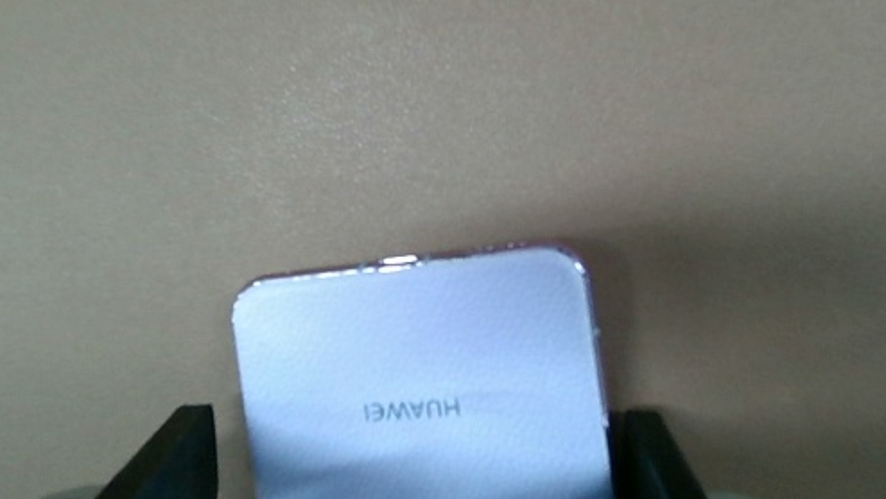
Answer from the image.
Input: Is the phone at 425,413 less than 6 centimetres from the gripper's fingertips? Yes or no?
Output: yes
